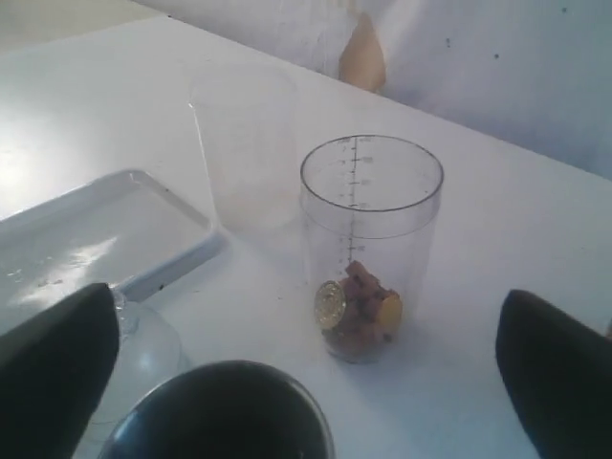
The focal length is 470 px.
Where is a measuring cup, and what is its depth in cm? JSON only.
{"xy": [370, 186], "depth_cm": 33.9}
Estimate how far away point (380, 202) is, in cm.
34.6
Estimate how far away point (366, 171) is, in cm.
33.2
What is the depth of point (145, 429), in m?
0.205
